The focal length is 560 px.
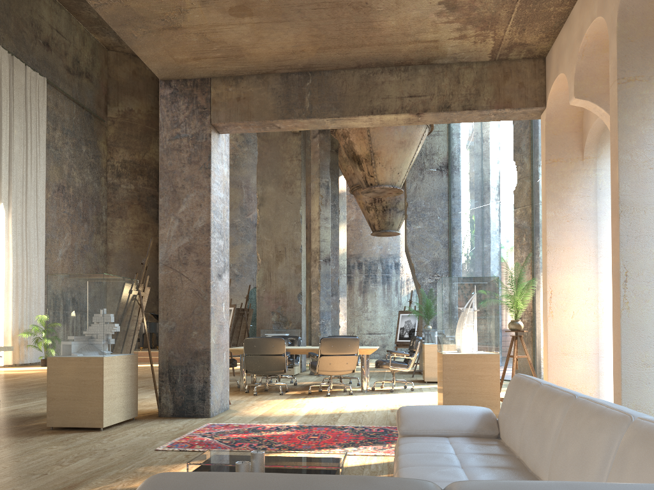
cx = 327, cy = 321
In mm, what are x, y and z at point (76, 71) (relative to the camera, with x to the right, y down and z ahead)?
(-8473, -8447, 19019)

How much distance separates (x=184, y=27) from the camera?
5.32 meters

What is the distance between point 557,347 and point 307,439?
2862mm

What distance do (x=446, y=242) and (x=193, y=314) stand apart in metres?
7.50

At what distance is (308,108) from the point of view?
6215 mm

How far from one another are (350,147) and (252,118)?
456cm

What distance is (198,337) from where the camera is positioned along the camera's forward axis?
20.7 ft

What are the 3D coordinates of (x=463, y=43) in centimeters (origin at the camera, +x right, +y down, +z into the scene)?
(137, -278, 563)

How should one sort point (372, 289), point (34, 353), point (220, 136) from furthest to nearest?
point (372, 289) → point (34, 353) → point (220, 136)

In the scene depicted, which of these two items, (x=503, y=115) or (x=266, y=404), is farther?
(x=266, y=404)

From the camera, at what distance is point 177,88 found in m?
6.41

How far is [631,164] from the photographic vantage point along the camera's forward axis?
4013mm

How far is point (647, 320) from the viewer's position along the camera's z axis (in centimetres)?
398

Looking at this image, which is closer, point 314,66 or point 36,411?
point 314,66

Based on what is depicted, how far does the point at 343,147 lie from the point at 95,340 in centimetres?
1969

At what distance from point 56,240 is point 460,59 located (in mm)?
15512

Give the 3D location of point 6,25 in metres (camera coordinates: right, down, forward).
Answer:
(-8.89, -8.21, 15.57)

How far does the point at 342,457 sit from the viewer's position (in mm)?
3208

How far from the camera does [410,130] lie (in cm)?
1024

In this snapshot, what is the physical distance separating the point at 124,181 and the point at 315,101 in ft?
56.0

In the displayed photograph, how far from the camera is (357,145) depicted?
34.2 feet

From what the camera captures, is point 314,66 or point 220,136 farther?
point 220,136

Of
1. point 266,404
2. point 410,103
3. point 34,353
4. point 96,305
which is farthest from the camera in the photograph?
point 96,305
